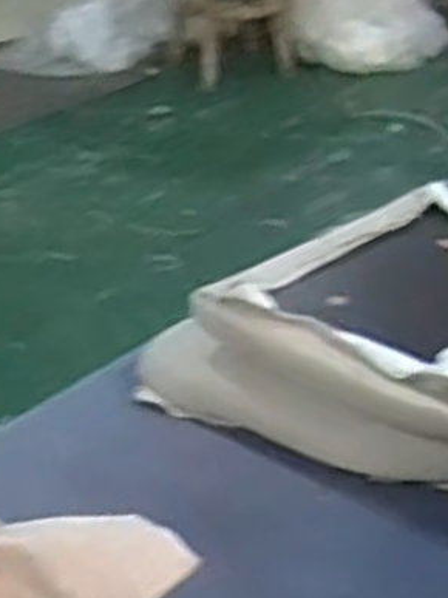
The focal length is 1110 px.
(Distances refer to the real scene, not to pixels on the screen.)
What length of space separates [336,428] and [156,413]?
0.754 feet

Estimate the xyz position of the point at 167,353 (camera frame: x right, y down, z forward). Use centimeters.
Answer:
(-6.6, 6.5, 133.3)

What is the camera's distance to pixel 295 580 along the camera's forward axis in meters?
1.072

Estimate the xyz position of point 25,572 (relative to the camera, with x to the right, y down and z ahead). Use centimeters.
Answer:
(-11.8, 16.2, 65.7)

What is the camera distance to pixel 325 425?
124.5 cm

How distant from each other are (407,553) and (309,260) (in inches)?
16.90

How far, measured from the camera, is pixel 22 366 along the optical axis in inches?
107.51

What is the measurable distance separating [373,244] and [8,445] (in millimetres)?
538

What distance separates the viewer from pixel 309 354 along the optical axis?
1.218 m

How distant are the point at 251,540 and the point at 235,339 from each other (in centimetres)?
25.2

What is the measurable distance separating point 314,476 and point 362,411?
0.310 ft

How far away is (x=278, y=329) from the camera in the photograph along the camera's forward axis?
1236 millimetres

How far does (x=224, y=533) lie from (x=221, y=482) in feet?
0.294

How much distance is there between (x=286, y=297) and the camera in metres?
1.263

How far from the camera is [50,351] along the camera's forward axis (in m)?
2.791

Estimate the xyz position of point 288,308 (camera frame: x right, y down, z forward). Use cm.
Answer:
(7.1, 1.1, 124.5)

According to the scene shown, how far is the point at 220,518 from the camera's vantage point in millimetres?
1157

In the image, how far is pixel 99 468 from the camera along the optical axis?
1.218 metres
